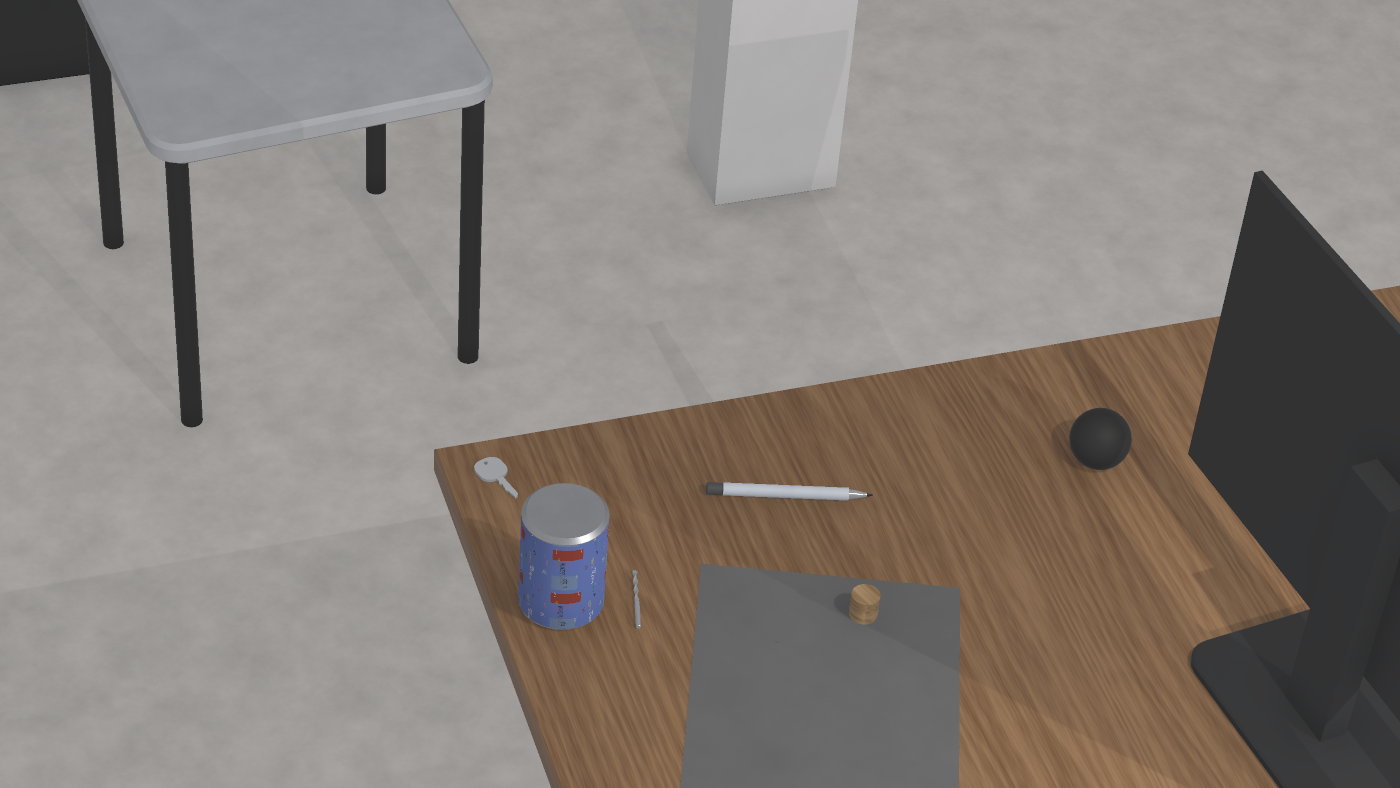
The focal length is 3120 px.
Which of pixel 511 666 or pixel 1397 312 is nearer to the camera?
pixel 511 666

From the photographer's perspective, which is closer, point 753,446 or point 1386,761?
point 1386,761

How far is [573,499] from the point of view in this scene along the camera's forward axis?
2622 mm

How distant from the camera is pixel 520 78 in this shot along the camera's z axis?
4.63 metres

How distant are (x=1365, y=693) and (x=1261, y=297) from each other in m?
0.36

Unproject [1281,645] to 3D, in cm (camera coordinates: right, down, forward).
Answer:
(50.2, 21.7, 268.9)

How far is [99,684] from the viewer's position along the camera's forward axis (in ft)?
12.11

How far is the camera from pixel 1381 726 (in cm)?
262.7

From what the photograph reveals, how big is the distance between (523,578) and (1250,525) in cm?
62.7

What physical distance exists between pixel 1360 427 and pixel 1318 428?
6.3cm

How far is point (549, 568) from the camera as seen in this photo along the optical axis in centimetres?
260.8

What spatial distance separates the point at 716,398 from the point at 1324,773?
1.66 metres

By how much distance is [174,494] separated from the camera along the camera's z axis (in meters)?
3.94

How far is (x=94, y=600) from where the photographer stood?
379.1cm

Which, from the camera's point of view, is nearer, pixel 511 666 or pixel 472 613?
pixel 511 666

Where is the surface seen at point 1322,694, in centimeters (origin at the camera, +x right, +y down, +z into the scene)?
(51.7, 25.0, 258.7)

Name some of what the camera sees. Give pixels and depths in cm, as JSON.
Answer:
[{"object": "marker", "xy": [783, 491], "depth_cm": 279.1}]

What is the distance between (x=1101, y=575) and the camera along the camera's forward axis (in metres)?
2.75
